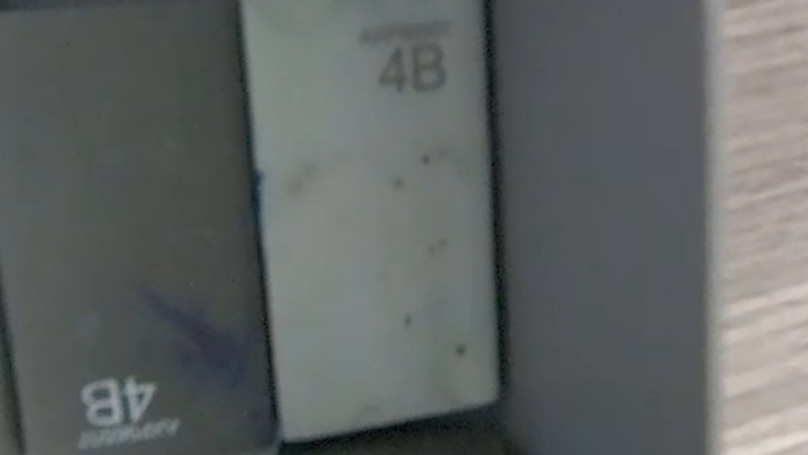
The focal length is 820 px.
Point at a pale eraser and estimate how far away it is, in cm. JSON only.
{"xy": [373, 190], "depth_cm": 8.5}
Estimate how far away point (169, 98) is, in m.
0.080
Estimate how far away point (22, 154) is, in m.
0.078
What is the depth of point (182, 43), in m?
0.080
